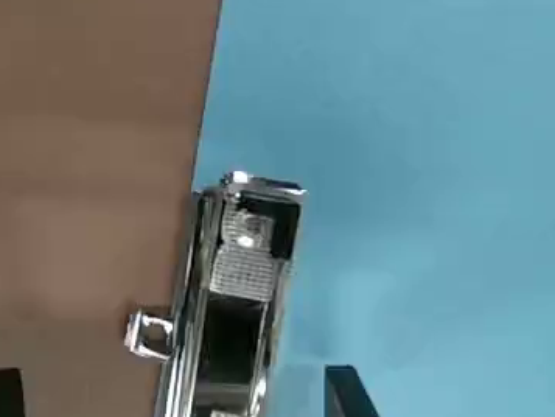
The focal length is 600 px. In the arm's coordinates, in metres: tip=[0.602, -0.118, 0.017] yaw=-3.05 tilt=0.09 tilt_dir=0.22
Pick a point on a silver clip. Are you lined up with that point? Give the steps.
Silver clip: at (218, 339)
Spot straight below the gripper: (180, 374)
Offset right in the image ~ 0.010 m
Offset up in the image ~ 0.009 m
Image right, in the arm's axes = (cos(yaw), sin(yaw)) = (cos(-3.05), sin(-3.05)) = (-0.996, -0.091)
Image up, in the arm's axes = (-sin(yaw), cos(yaw)) = (0.091, -0.996)
Move = offset right * image right + offset up * image up = 0.010 * (-0.996, -0.091) + 0.009 * (0.091, -0.996) = (-0.009, -0.010) m
Goal = tip + move = (0.602, -0.118) + (-0.009, -0.010) = (0.593, -0.128) m
Distance to move = sqrt((-0.009)**2 + (-0.010)**2) = 0.013 m
Lined up (within 0.02 m)? 0.013 < 0.02, so yes
